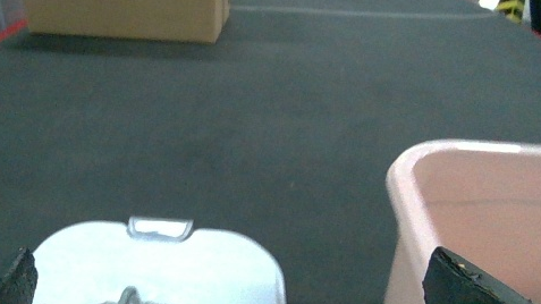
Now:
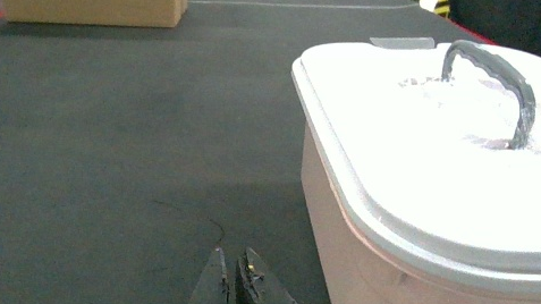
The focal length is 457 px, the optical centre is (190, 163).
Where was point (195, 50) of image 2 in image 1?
[238, 76]
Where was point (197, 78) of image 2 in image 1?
[240, 118]
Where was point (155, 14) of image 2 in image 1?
[193, 28]
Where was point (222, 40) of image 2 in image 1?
[269, 61]
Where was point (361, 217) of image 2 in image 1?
out of view
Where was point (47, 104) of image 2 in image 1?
[59, 154]
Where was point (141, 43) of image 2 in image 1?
[175, 65]
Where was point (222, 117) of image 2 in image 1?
[271, 181]
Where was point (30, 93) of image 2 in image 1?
[42, 135]
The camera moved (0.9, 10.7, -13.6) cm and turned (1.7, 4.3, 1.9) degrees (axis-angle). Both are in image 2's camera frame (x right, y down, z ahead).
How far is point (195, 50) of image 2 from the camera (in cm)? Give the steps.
Match in image 1: (238, 76)
Lens distortion: small
With the camera's turn undone = (238, 76) rotated by (-1.7, -4.3, -1.9) degrees = (201, 89)
Disparity in y = 89 - 50 = 39 px
Pixels from centre = 89 - 163 = -74 px
Depth = (focal length * move down - pixels from centre * move ahead) / disparity = (457 * 10.7 - (-74) * (-13.6)) / 39 = (4889.9 - 1006.4) / 39 = 3883.5 / 39 = 99.6 cm
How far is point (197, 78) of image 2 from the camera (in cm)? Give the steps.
Match in image 1: (240, 118)
Lens distortion: small
With the camera's turn undone = (240, 118) rotated by (-1.7, -4.3, -1.9) degrees = (204, 131)
Disparity in y = 131 - 78 = 53 px
Pixels from centre = 131 - 163 = -32 px
Depth = (focal length * move down - pixels from centre * move ahead) / disparity = (457 * 10.7 - (-32) * (-13.6)) / 53 = (4889.9 - 435.2) / 53 = 4454.7 / 53 = 84.1 cm
